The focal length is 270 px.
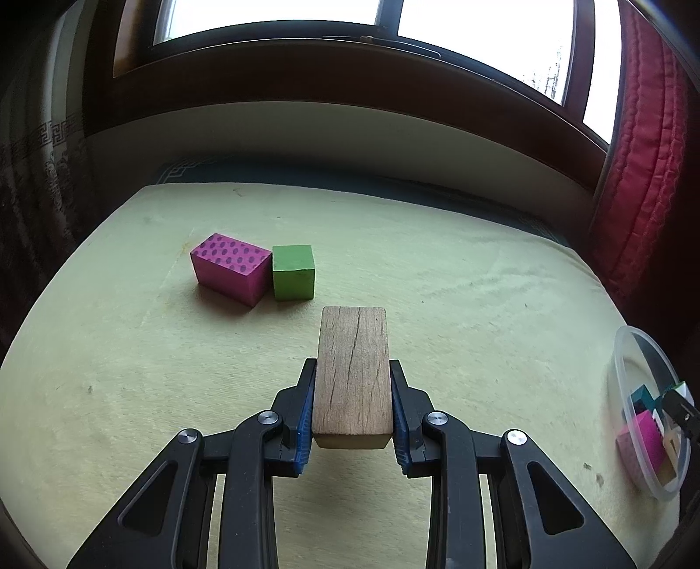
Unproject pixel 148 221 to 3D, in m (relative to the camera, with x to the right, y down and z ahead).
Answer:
(-0.239, -0.088, 0.244)

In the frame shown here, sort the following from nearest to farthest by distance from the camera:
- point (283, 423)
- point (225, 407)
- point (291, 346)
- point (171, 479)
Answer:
point (171, 479) → point (283, 423) → point (225, 407) → point (291, 346)

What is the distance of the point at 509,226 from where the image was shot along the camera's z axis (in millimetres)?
363

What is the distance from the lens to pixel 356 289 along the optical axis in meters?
0.211

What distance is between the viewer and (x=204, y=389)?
133mm

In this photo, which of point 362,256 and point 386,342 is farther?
point 362,256

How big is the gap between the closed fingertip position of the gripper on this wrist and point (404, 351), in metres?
0.058

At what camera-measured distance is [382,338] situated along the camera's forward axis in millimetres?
109

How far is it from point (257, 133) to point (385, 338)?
41.1cm

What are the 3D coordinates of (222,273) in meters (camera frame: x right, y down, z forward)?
(-0.088, -0.016, 0.170)

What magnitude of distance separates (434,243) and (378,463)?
0.749 feet

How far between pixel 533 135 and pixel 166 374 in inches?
23.80

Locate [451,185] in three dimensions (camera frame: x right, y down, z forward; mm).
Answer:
(182, -199, 430)

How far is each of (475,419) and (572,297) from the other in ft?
0.819

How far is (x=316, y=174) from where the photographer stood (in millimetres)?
367

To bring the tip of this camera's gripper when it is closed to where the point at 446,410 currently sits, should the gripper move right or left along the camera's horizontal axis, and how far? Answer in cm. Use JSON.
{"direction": "right", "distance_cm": 5.9}

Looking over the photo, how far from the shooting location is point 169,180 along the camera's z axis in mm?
317

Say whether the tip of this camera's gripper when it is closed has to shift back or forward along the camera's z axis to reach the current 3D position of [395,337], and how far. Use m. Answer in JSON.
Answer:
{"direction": "forward", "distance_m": 0.052}

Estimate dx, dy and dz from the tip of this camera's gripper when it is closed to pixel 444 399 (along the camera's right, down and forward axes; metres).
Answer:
(0.059, 0.030, 0.021)

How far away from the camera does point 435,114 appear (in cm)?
34.3

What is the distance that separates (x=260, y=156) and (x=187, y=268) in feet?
0.923

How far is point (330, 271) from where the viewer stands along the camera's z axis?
0.222 meters

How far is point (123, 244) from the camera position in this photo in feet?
0.692

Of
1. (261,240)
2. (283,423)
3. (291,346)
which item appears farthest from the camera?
(261,240)

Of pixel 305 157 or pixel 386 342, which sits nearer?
pixel 386 342

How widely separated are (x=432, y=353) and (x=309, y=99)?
0.392 metres

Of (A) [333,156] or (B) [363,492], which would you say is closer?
(B) [363,492]
